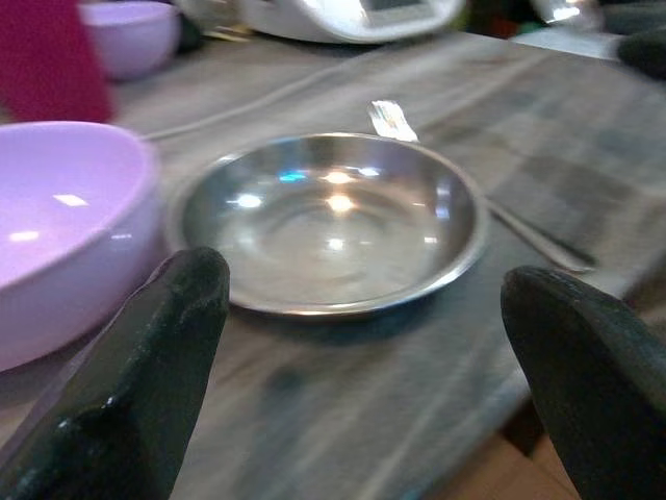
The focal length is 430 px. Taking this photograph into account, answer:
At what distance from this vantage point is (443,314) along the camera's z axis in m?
0.192

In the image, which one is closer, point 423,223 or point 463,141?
point 423,223

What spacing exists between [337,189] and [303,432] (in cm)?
14.7

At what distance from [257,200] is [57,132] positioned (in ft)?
0.345

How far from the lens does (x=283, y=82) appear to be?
1.465 ft

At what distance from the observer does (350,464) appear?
144 millimetres

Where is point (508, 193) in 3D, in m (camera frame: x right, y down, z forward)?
(0.108, -0.036, 0.268)

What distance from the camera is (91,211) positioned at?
0.211 m

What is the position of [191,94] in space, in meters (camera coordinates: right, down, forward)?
(-0.146, -0.156, 0.426)

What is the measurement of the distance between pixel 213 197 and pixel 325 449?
0.465 ft

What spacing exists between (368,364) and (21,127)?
8.16 inches

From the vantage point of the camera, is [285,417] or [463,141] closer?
[285,417]

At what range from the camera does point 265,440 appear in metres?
0.150

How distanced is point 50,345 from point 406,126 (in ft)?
0.941

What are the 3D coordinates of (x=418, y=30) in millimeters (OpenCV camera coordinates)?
(105, -282, 546)

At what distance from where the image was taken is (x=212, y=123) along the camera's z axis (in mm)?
368

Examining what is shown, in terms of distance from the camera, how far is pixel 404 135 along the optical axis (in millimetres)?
334

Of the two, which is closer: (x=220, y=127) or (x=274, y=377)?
(x=274, y=377)

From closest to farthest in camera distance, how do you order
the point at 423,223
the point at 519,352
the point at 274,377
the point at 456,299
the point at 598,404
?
the point at 598,404, the point at 519,352, the point at 274,377, the point at 456,299, the point at 423,223

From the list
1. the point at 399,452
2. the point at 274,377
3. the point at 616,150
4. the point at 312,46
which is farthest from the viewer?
the point at 312,46

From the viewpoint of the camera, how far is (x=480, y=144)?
1.064ft

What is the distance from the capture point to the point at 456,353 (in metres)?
0.177

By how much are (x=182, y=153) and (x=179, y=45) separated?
0.302m
